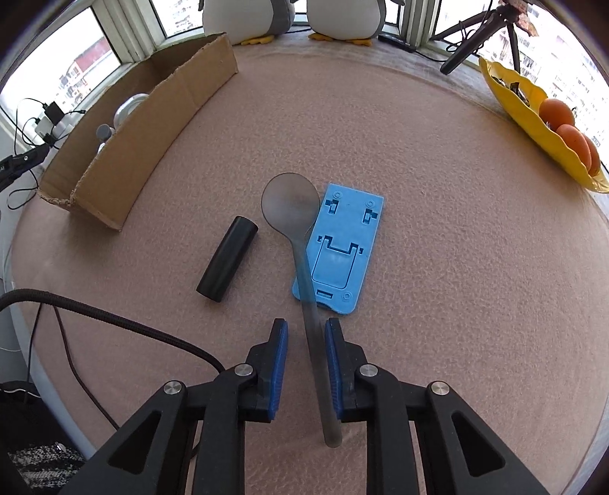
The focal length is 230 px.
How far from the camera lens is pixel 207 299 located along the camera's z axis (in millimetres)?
136

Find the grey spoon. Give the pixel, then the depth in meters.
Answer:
(300, 243), 0.138 meters

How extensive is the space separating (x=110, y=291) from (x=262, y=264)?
0.135 meters

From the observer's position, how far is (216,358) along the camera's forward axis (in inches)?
4.91

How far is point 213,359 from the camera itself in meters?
0.123

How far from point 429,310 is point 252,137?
18.6cm

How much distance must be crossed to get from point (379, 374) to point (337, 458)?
0.082m

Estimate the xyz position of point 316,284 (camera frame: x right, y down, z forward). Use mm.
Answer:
(6, 11, 130)

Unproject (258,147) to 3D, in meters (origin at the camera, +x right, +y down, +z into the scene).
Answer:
(-0.038, -0.093, 0.169)

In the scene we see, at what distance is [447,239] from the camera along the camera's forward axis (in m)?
0.136

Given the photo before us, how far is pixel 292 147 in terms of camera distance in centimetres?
16.7

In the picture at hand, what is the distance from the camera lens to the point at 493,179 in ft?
0.488

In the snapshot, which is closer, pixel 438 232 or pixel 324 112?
pixel 438 232

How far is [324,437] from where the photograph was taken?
10.7 cm

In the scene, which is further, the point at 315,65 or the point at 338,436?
the point at 315,65

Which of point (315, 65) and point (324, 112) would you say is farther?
point (315, 65)

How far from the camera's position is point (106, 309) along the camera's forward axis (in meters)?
0.138

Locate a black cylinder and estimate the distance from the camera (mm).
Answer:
(228, 264), 129 mm

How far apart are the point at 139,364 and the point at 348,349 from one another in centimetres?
14.4
